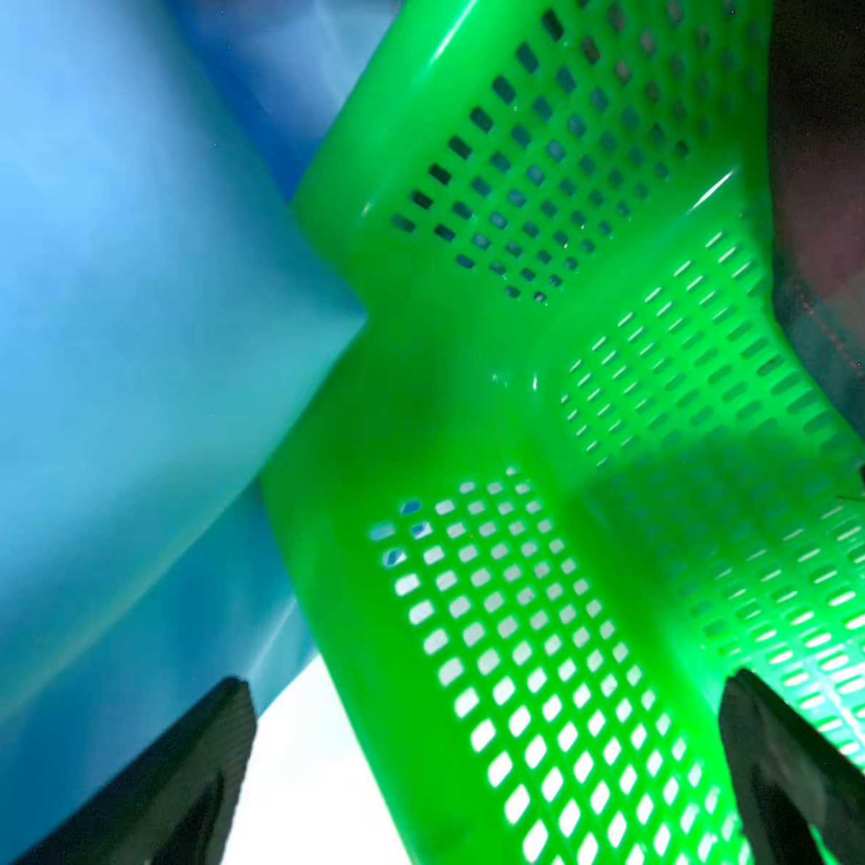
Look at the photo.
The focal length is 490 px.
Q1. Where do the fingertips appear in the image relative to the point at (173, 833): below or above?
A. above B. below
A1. A.

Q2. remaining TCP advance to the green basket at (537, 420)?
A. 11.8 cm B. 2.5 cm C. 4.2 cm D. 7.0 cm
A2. A.

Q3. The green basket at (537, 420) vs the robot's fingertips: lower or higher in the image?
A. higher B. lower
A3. A.

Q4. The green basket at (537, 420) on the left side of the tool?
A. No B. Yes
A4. A.

